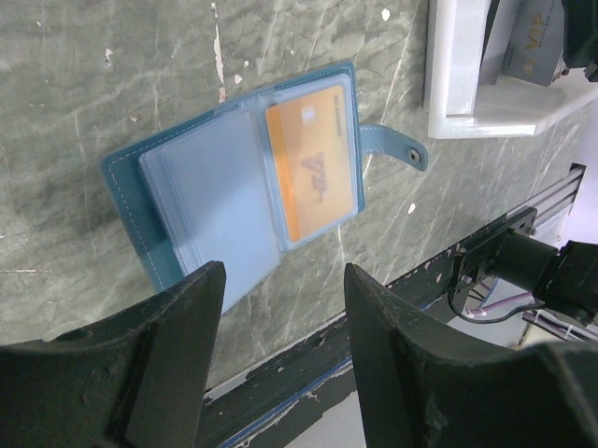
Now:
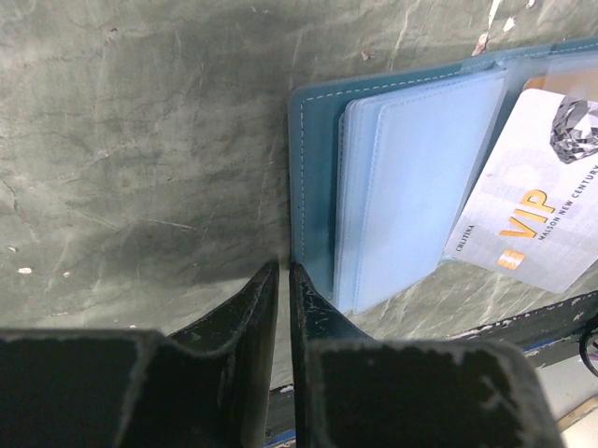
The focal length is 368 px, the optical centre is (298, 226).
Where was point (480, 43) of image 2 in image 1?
[222, 94]
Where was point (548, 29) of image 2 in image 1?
[270, 76]
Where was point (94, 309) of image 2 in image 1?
out of view
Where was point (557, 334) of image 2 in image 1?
[430, 297]
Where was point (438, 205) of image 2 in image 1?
[235, 209]
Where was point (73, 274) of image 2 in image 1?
out of view
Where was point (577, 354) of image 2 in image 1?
[460, 311]
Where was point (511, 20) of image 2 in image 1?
[237, 76]
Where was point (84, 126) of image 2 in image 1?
out of view
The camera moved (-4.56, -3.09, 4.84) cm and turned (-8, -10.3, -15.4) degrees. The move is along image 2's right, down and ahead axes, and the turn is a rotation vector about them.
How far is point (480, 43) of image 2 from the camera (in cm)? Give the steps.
In image 1: (222, 94)
Lens distortion: small
With the camera's turn undone = (222, 94) rotated by (8, 10.3, 15.4) degrees = (332, 27)
Shift in x = 332 − 480 = -148 px
Pixels from centre = 332 − 298 = 34 px
Depth = (focal length × move right − pixels from centre × move ahead) ÷ shift = (368 × (-4.56) − 34 × 4.84) ÷ (-148) = (-1678.08 − 164.56) ÷ (-148) = -1842.64 ÷ (-148) = 12.5 cm
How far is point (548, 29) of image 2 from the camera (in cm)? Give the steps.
In image 1: (270, 76)
Lens distortion: small
With the camera's turn undone = (270, 76) rotated by (8, 10.3, 15.4) degrees = (388, 17)
Shift in x = 388 − 548 = -160 px
Pixels from centre = 388 − 298 = 90 px
Depth = (focal length × move right − pixels from centre × move ahead) ÷ shift = (368 × (-4.56) − 90 × 4.84) ÷ (-160) = (-1678.08 − 435.6) ÷ (-160) = -2113.68 ÷ (-160) = 13.2 cm
